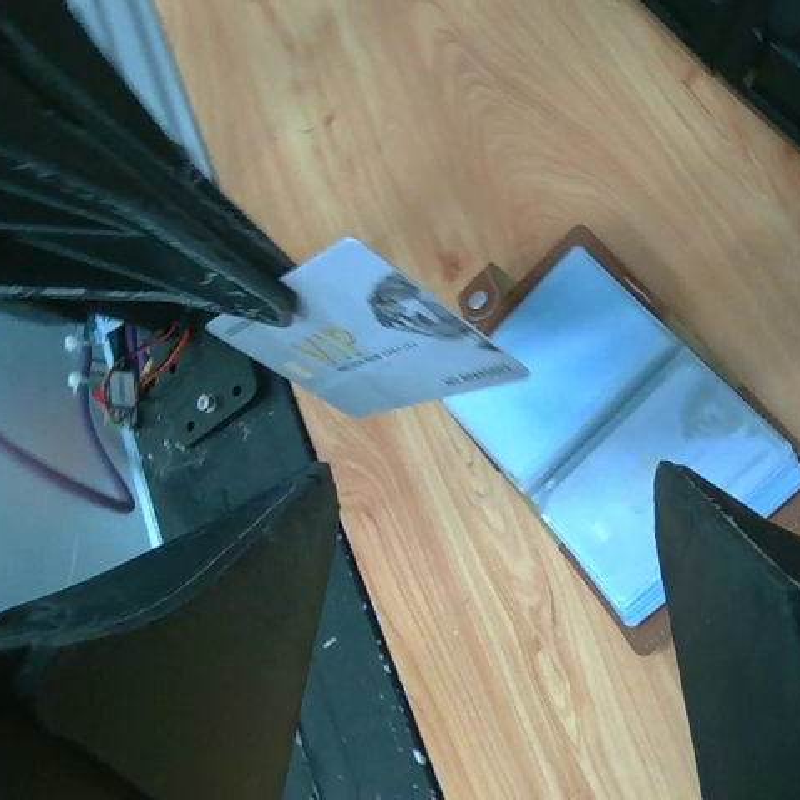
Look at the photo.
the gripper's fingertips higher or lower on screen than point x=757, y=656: higher
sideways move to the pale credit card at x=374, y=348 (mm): left: 23
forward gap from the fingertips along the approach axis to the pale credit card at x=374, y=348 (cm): 4
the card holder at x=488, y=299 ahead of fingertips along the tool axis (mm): 158
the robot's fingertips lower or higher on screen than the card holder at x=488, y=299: lower
